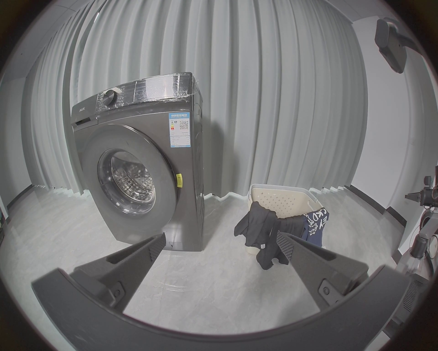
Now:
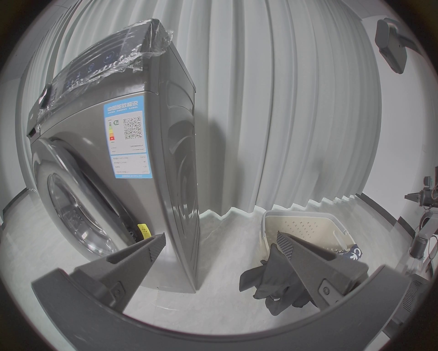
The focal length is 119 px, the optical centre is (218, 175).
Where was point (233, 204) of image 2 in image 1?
[230, 189]
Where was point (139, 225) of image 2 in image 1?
[176, 175]
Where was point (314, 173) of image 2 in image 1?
[298, 164]
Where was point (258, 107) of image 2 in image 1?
[248, 111]
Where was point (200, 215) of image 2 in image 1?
[205, 197]
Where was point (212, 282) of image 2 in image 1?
[214, 244]
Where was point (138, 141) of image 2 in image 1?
[186, 130]
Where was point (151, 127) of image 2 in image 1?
[192, 125]
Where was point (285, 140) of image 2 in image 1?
[270, 136]
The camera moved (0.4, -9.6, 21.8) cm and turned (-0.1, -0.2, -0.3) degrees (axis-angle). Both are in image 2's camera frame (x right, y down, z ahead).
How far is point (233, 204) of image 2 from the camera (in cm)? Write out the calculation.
Same point in image 1: (230, 189)
Lens distortion: small
Without the rotation = (230, 189) rotated by (0.1, 0.2, 0.3) degrees = (230, 189)
Shift in y = 189 - 204 = -15 px
Pixels from centre = 189 - 175 = 14 px
Depth = (focal length * move down - pixels from centre * move ahead) / shift = (119 * (-9.6) - 14 * 21.8) / (-15) = (-1142.4 - 305.2) / (-15) = -1447.6 / (-15) = 96.5 cm
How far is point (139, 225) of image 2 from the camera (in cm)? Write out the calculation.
Same point in image 1: (176, 175)
Lens distortion: too large to triangulate
Depth: about 18.9 cm
